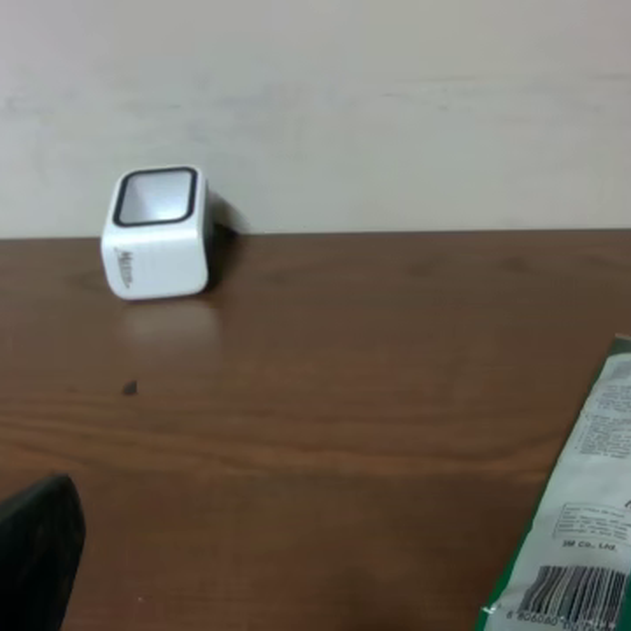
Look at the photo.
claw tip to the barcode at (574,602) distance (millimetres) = 166
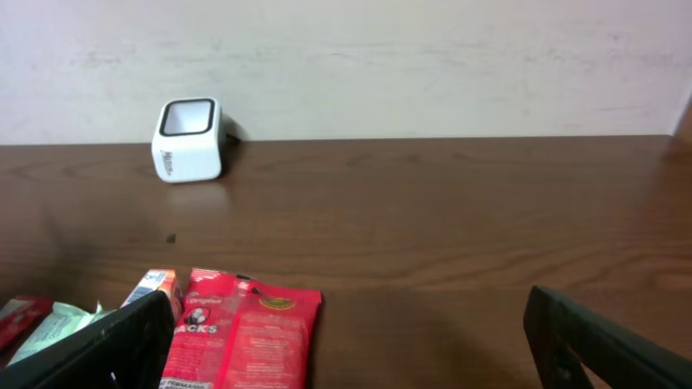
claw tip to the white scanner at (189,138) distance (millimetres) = 447
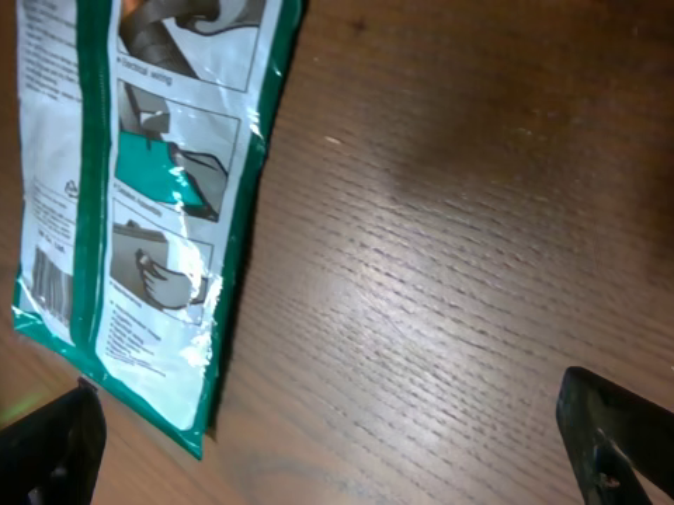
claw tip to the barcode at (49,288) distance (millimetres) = 194
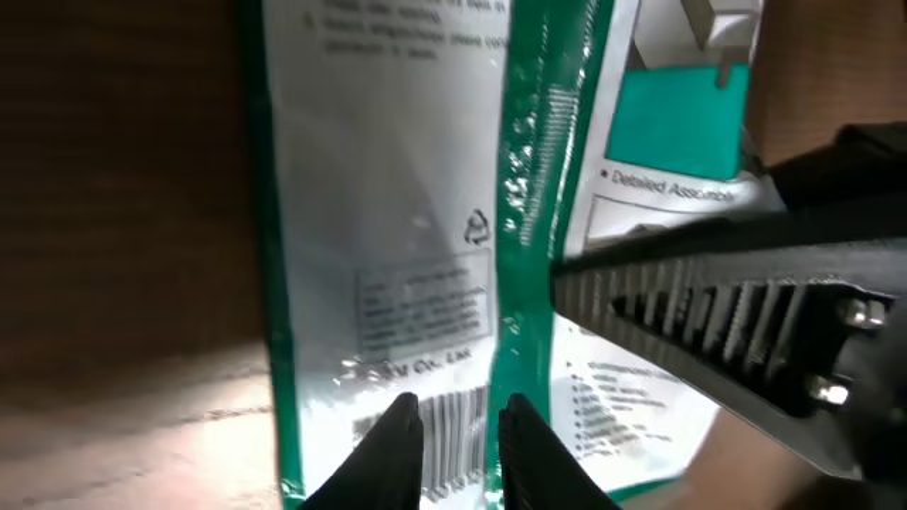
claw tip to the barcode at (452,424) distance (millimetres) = 28
